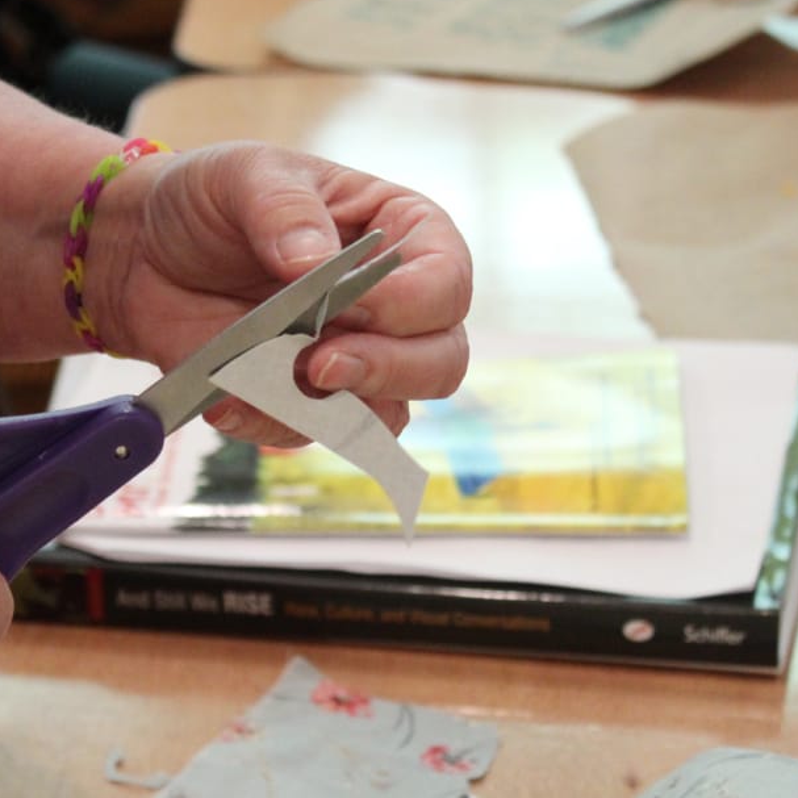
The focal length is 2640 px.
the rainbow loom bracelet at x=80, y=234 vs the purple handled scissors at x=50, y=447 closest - the purple handled scissors
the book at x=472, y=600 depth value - 91 cm
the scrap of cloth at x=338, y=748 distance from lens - 88 cm
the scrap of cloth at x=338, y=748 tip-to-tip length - 11 cm
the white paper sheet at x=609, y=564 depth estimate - 92 cm
